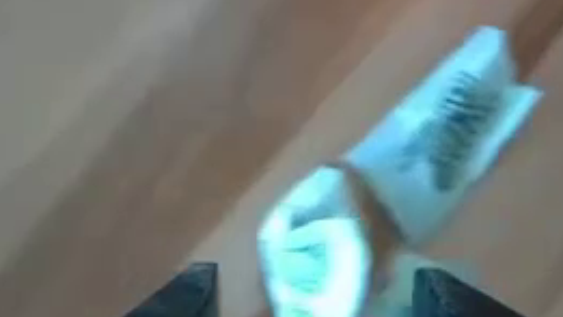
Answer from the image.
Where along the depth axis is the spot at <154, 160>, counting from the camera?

Looks like 16.8 cm.

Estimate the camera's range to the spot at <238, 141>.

Close to 17.8 cm.

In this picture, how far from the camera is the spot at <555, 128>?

22.6 cm, roughly.

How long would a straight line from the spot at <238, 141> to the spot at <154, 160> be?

It's about 2.3 cm.

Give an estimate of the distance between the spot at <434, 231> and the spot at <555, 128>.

roughly 5.8 cm

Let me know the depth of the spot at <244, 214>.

About 17.8 cm.

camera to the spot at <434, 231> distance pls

20.4 cm.

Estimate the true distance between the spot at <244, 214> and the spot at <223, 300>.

Approximately 2.2 cm.

